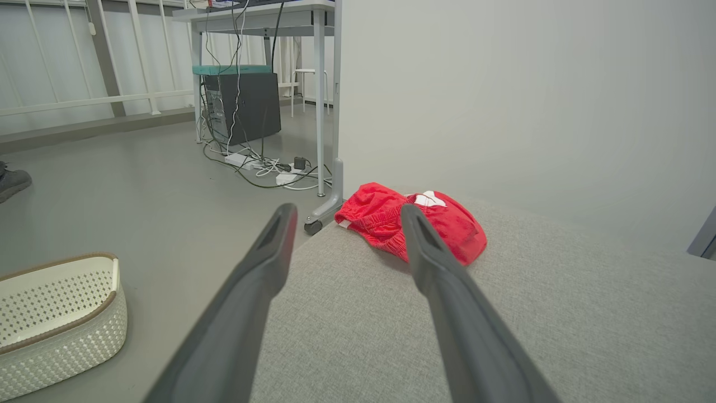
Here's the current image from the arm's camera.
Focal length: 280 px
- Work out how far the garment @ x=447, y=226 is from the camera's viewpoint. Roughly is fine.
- The depth is 301 mm.
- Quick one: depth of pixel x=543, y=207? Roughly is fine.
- I'd say 722 mm.
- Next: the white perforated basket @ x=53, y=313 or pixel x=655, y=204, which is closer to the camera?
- pixel x=655, y=204
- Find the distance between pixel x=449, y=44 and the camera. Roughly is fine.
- Looks like 708 mm.
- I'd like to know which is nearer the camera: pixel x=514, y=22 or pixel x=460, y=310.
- It's pixel x=460, y=310.
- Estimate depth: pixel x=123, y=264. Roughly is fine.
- It's roughly 915 mm from the lens.
